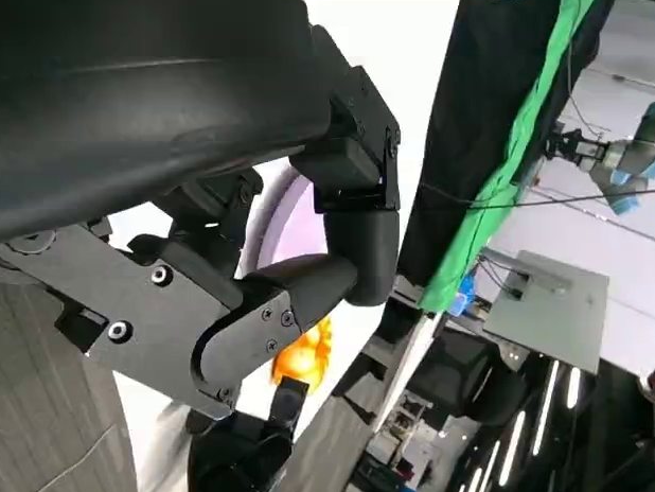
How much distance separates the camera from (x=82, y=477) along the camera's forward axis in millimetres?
1322

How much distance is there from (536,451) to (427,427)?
4.331ft

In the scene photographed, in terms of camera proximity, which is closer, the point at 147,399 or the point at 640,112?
the point at 147,399

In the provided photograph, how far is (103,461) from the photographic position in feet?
4.521

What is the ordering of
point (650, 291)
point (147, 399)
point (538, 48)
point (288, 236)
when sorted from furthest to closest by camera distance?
point (650, 291) > point (538, 48) > point (288, 236) > point (147, 399)

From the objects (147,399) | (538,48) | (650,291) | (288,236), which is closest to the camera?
(147,399)

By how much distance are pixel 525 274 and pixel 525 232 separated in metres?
0.685

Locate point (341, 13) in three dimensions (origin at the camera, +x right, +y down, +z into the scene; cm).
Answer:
(1.1, -17.2, 30.4)

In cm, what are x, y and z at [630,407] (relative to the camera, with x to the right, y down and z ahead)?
(295.1, 158.5, 396.1)

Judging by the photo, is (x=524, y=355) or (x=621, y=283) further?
(x=524, y=355)

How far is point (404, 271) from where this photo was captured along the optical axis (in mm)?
1139

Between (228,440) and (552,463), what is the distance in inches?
210.16

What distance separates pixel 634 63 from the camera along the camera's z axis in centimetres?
152.6

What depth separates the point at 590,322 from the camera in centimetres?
139.0

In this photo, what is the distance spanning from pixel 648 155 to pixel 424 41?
3.168 ft

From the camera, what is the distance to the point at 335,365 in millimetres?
788

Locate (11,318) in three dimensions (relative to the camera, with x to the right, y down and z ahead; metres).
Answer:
(-0.671, 0.155, 0.892)

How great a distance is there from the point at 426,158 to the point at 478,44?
0.825ft

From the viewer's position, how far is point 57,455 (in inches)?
47.41

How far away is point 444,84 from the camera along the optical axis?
0.777 meters

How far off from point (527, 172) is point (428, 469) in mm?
5112

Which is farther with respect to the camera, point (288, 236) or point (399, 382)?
point (399, 382)

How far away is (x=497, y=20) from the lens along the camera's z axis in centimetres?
68.4
